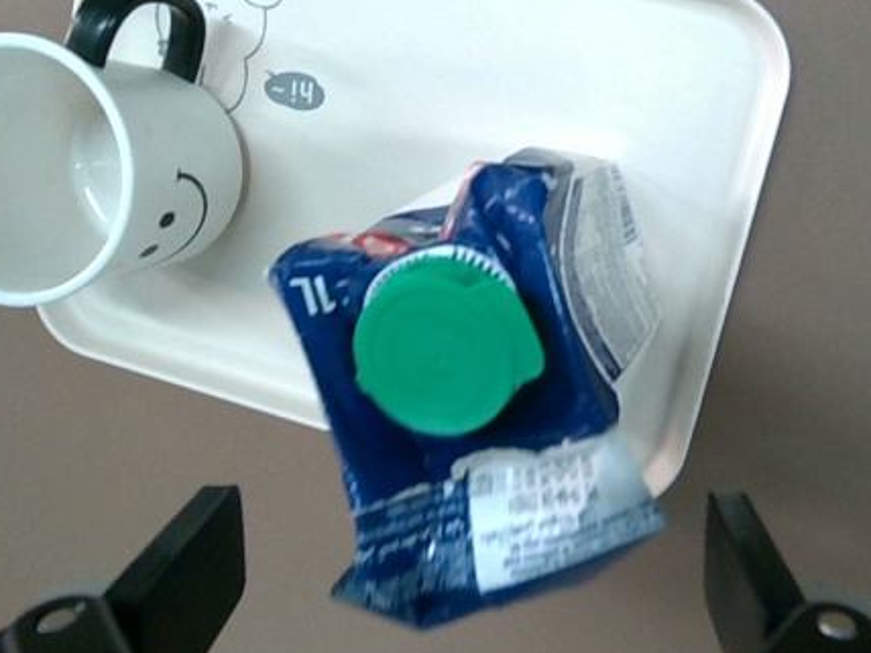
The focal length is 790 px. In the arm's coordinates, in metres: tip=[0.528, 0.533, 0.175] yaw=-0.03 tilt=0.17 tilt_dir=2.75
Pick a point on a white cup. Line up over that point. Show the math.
White cup: at (51, 169)
Spot straight below the gripper: (482, 511)
Gap right in the image ≈ -0.222 m
Gap up in the image ≈ 0.075 m
Image right, in the arm's axes = (cos(yaw), sin(yaw)) = (cos(-0.03), sin(-0.03)) = (1.000, -0.030)
Image up, in the arm's axes = (-sin(yaw), cos(yaw)) = (0.030, 1.000)
Move = gap right · image right + gap up · image up = -0.222 · (1.000, -0.030) + 0.075 · (0.030, 1.000) = (-0.220, 0.082) m
Target = tip + move = (0.528, 0.533) + (-0.220, 0.082) = (0.308, 0.615) m
Distance to move = √((-0.220)² + 0.082²) = 0.235 m
Lined up already (within 0.02 m)? 0.235 ≥ 0.02, so no
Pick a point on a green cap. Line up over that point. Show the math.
Green cap: at (444, 342)
Spot straight below the gripper: (482, 511)
Gap right in the image ≈ -0.001 m
Gap up in the image ≈ 0.040 m
Image right, in the arm's axes = (cos(yaw), sin(yaw)) = (cos(-0.03), sin(-0.03)) = (1.000, -0.030)
Image up, in the arm's axes = (-sin(yaw), cos(yaw)) = (0.030, 1.000)
Move = gap right · image right + gap up · image up = -0.001 · (1.000, -0.030) + 0.040 · (0.030, 1.000) = (0.000, 0.040) m
Target = tip + move = (0.528, 0.533) + (0.000, 0.040) = (0.528, 0.573) m
Distance to move = √(0.000² + 0.040²) = 0.040 m
Lined up already (within 0.02 m)? 0.040 ≥ 0.02, so no
